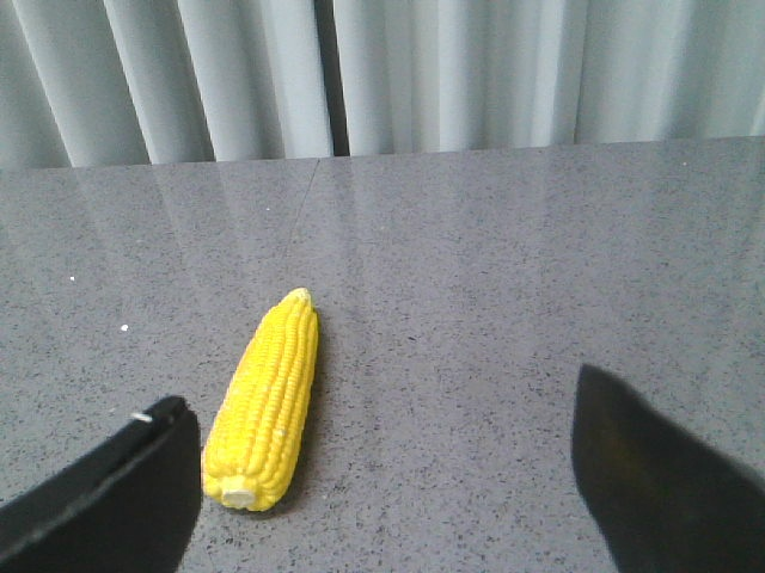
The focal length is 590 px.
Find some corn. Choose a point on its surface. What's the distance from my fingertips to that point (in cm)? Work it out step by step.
Where the fingertips would meet: at (393, 434), depth ≈ 11.7 cm
Corn: at (254, 442), depth ≈ 31.1 cm
Forward = object depth - fingertip depth = 31.1 - 11.7 = 19.4 cm
Right of the fingertips ≈ -6.9 cm
Down from the fingertips ≈ 5.8 cm
Distance = √(forward² + right² + down²) = √(19.4² + (-6.9)² + 5.8²) = 21.4 cm
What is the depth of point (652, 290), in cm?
46.9
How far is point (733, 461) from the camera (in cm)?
8.4
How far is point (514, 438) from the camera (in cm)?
35.6
